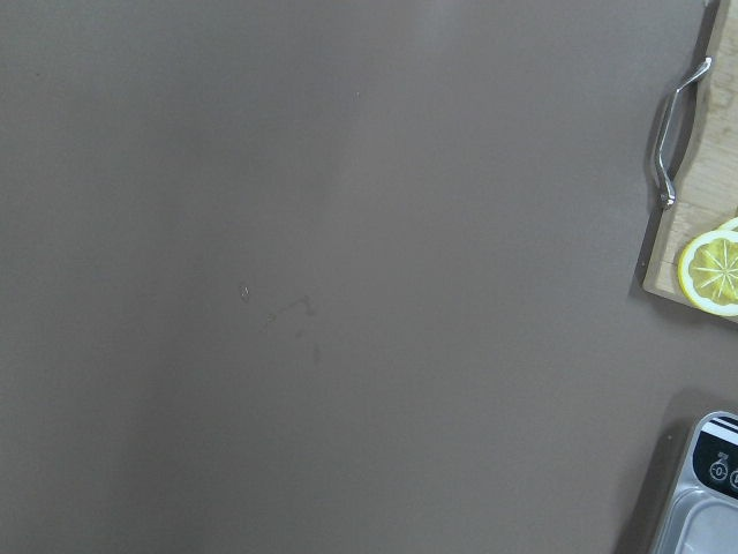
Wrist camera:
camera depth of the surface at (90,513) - 35 cm
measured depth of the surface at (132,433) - 36 cm
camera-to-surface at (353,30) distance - 39 cm
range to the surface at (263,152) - 38 cm
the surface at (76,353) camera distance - 36 cm
